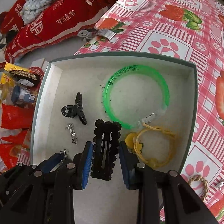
Query: depth of the black snap clip at [106, 153]
Result: 12.1 centimetres
Query: depth of the box at [195, 88]
Result: 8.1 centimetres
Query: depth of the spot at pixel [100, 137]
Result: 12.1 centimetres
Query: depth of the spot at pixel [196, 142]
Result: 10.1 centimetres
Query: depth of the spot at pixel [108, 57]
Result: 11.9 centimetres
Query: depth of the spot at pixel [33, 104]
Result: 48.3 centimetres
Query: What distance separates the spot at pixel [117, 123] from the camera?
Result: 12.0 centimetres
Query: i need the depth for the spot at pixel [168, 49]
Result: 12.5 centimetres
